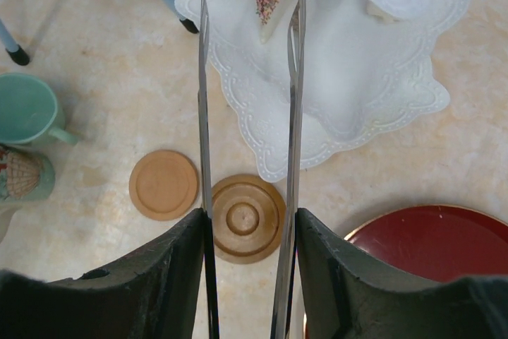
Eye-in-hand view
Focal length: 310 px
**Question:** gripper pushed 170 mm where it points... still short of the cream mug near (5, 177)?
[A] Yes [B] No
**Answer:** [B]

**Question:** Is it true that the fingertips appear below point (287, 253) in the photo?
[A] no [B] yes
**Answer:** [A]

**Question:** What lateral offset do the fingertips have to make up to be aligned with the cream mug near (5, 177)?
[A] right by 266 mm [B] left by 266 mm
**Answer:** [B]

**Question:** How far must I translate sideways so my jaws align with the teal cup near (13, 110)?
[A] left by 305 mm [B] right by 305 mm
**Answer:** [A]

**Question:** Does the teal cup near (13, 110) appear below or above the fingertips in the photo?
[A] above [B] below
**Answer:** [A]

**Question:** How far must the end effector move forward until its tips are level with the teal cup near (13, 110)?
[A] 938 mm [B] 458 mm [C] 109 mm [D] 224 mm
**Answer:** [D]

